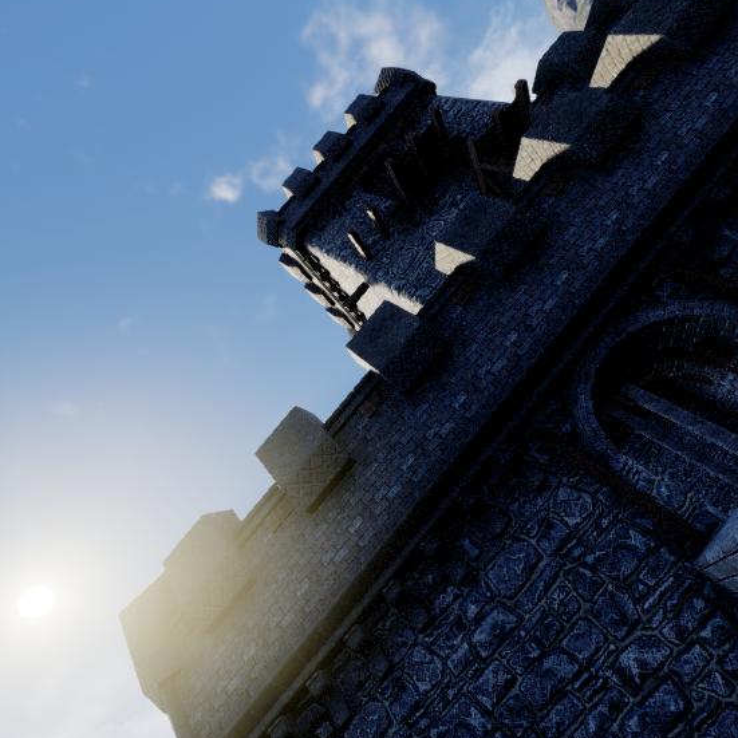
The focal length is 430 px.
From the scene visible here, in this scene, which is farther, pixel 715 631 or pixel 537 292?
pixel 537 292

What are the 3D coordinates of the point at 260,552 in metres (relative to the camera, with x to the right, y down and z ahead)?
(-2.18, 3.70, 8.41)

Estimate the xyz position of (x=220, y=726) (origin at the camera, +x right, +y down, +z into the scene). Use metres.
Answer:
(-2.60, 6.27, 7.16)

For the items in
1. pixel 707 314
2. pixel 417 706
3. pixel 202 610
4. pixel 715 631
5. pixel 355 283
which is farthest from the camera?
pixel 355 283

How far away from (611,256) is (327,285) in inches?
690

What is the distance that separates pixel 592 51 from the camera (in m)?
14.2

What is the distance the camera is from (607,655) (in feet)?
18.8

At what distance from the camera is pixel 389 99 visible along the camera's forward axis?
893 inches

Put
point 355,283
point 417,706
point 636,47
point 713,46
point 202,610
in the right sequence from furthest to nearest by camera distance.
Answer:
point 355,283 > point 636,47 > point 713,46 > point 202,610 > point 417,706

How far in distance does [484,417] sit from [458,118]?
694 inches

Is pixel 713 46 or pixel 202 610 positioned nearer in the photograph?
pixel 202 610

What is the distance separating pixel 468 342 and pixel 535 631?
4996 mm

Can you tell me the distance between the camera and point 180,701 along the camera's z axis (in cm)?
769

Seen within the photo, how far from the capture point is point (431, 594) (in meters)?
7.09

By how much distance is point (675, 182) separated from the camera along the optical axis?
26.4ft

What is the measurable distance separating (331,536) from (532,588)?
3522mm

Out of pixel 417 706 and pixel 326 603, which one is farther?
pixel 326 603

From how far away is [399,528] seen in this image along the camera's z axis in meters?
7.33

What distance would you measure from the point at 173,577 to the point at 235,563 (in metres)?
1.50

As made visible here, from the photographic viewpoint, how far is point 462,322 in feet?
28.8

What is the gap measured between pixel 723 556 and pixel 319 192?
2140cm

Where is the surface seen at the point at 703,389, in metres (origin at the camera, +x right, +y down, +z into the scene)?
(16.52, 1.03, 21.37)

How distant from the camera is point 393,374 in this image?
8426 millimetres
